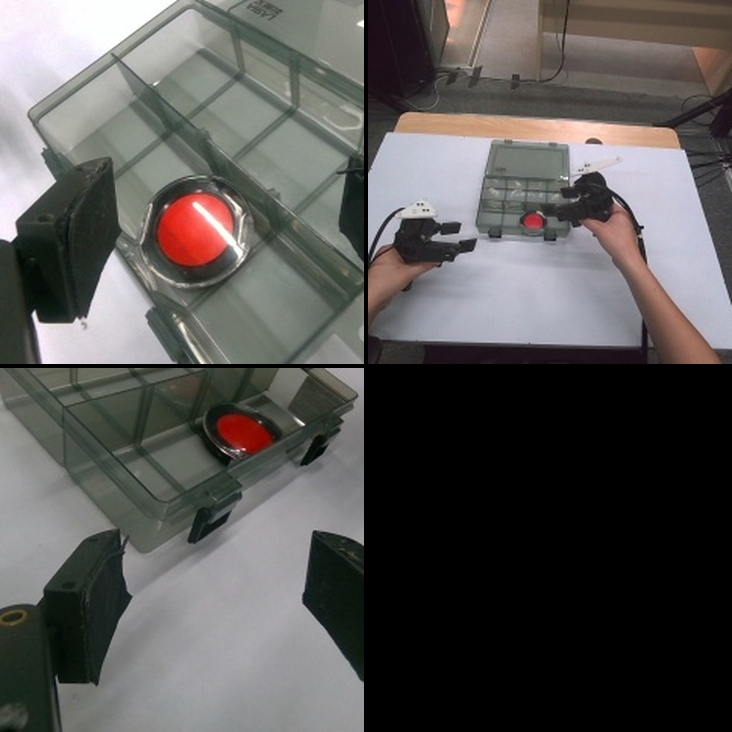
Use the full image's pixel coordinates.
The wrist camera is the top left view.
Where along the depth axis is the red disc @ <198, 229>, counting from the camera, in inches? Estimated at 7 inches.
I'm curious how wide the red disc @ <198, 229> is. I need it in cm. Approximately 4 centimetres.
